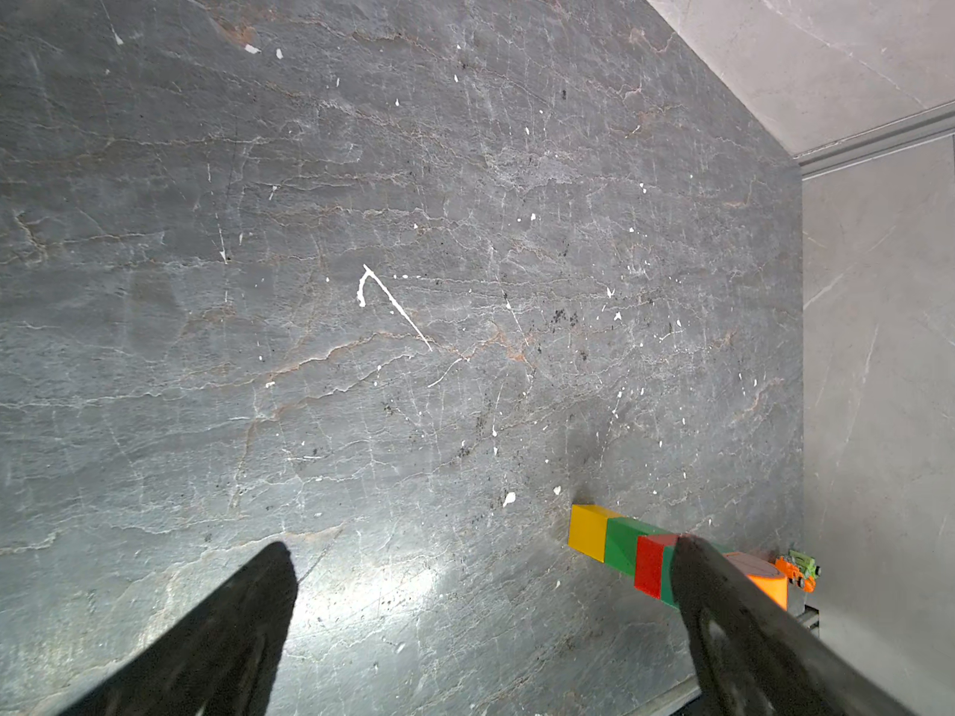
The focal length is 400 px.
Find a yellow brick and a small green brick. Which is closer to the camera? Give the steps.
Yellow brick: at (591, 516), depth ≈ 33.5 cm
Small green brick: at (627, 529), depth ≈ 30.0 cm
Compare the depths: 30.0 < 33.5
Closer to the camera: small green brick
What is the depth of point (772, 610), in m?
0.07
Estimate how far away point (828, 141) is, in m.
0.70
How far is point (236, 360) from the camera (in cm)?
21.6
